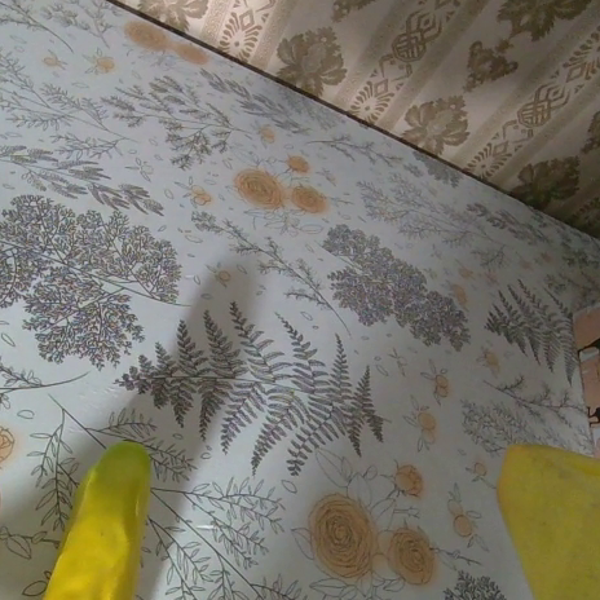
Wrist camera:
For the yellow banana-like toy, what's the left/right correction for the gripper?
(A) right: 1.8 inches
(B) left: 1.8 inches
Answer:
(B)
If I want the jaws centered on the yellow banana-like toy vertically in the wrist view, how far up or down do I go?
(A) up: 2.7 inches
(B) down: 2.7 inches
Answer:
(B)
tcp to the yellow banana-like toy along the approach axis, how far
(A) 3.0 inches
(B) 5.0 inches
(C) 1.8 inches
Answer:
(C)
